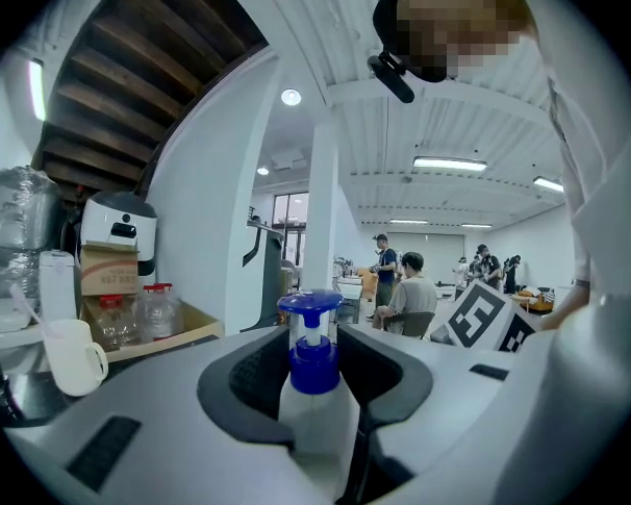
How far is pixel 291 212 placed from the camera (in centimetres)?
649.2

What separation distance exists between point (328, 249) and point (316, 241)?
0.14m

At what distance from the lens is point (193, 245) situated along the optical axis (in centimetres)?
74.9

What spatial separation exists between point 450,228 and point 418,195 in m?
1.84

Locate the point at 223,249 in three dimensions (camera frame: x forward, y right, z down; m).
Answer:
(0.658, -0.422, -0.013)

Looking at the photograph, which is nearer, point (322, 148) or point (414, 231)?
point (322, 148)

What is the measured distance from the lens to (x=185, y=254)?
30.27 inches

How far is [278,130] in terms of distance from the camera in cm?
325.9

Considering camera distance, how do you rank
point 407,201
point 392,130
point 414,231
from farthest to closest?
point 414,231, point 407,201, point 392,130

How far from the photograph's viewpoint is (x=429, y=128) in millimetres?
1478

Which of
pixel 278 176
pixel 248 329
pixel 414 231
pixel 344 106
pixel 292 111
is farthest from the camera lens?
pixel 278 176

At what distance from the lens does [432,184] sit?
2.53m

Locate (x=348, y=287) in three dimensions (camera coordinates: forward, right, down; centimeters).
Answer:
(209.6, 44.7, 48.4)

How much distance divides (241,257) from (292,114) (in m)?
3.57

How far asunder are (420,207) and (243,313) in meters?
4.95

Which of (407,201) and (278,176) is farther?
(278,176)

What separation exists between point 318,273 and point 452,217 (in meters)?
4.74

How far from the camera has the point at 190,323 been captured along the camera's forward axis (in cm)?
69.0

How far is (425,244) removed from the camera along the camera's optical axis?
4.17m

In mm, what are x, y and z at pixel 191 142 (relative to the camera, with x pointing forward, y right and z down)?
(959, -1067, -949)

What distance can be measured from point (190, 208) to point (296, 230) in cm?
570.3

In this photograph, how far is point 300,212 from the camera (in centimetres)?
633.2
